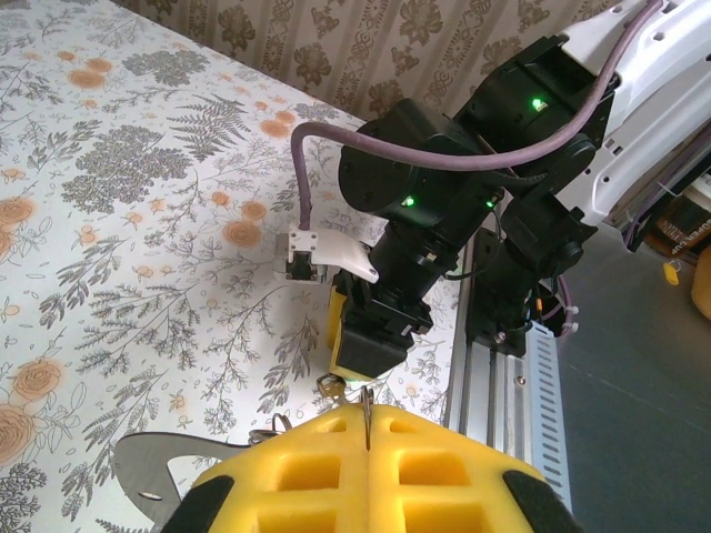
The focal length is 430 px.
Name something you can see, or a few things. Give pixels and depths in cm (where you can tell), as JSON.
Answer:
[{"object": "keyring", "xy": [367, 418]}, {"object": "aluminium rail", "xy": [489, 366], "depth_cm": 46.3}]

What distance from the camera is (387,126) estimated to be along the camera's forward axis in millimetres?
253

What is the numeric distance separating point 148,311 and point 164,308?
14mm

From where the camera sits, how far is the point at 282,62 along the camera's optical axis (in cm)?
75.3

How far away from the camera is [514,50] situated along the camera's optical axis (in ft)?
2.12

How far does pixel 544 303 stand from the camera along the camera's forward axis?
0.56 metres

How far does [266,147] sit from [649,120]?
1.409 feet

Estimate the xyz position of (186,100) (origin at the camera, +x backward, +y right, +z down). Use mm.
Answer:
(-584, -235, -226)

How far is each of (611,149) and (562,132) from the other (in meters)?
0.19

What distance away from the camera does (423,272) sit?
12.79 inches

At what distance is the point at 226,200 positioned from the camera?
0.49m

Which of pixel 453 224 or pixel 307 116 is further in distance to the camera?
pixel 307 116

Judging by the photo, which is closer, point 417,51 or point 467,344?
point 467,344

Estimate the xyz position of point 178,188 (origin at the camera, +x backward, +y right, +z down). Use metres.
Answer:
(-0.475, -0.199, -0.087)

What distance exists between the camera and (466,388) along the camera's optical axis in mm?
435

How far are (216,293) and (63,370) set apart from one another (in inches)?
5.21

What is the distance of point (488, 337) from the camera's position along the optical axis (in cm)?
48.0

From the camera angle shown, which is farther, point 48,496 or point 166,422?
point 166,422
